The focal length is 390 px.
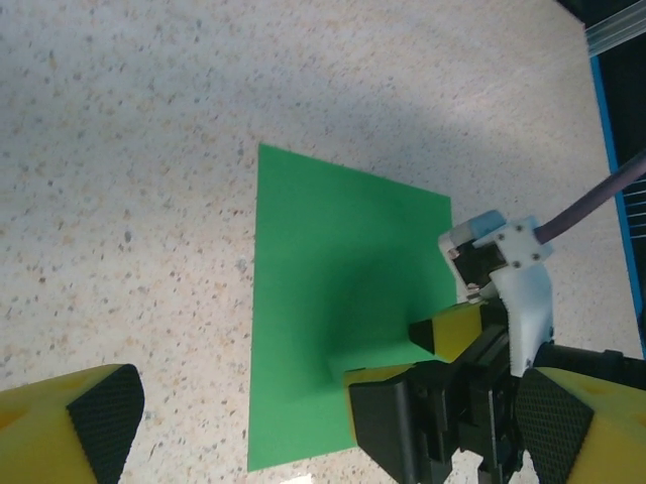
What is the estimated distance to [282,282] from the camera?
9.79 inches

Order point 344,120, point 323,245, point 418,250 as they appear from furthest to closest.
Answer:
1. point 418,250
2. point 344,120
3. point 323,245

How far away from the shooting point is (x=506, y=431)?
18.4cm

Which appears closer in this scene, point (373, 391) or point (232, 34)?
point (373, 391)

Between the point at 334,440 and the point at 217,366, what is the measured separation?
0.10 m

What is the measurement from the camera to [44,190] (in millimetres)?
182

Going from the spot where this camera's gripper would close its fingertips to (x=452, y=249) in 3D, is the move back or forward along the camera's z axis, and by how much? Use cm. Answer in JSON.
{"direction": "forward", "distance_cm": 10.7}

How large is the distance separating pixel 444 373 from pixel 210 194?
159 mm

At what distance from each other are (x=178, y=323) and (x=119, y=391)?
128 millimetres

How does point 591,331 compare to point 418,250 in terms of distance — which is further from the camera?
point 591,331

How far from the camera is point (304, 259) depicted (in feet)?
0.86

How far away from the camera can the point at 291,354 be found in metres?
0.24

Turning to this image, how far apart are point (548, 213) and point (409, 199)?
25.4 cm

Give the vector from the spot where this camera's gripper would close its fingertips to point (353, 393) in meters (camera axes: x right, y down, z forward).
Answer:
(0.015, 0.047, 0.117)

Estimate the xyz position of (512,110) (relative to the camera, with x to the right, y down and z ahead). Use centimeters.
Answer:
(22.7, -15.7, 46.8)

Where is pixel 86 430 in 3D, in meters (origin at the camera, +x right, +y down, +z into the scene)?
(-0.045, 0.036, 0.073)

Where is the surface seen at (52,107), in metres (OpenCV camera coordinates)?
(-0.132, -0.065, 0.190)

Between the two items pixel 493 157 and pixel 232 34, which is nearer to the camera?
pixel 232 34

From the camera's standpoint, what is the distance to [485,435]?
0.18 metres

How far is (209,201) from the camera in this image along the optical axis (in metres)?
0.23

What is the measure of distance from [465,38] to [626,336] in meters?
0.48

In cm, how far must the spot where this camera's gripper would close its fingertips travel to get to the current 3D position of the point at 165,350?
13.8

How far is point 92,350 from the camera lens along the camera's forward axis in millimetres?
183

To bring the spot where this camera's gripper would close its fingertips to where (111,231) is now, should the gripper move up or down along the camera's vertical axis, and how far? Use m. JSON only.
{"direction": "up", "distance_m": 0.039}

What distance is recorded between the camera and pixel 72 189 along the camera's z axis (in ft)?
0.62

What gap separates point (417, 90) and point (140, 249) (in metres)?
0.28

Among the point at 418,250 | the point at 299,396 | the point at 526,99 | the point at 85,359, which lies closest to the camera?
the point at 85,359
